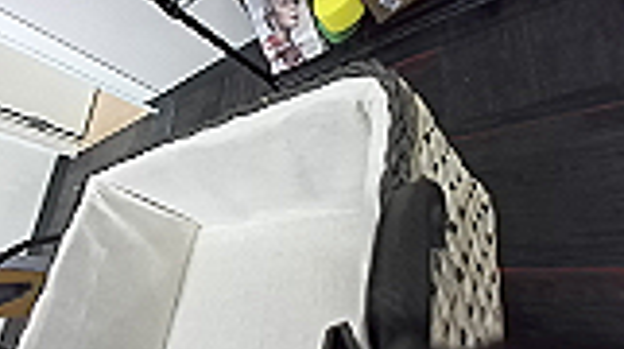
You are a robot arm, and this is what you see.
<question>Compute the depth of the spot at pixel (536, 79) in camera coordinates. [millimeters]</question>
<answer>803</answer>
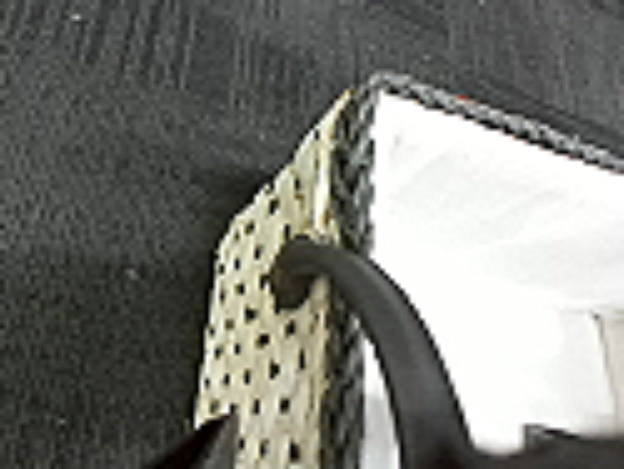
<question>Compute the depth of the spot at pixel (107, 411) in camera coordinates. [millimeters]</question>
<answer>241</answer>
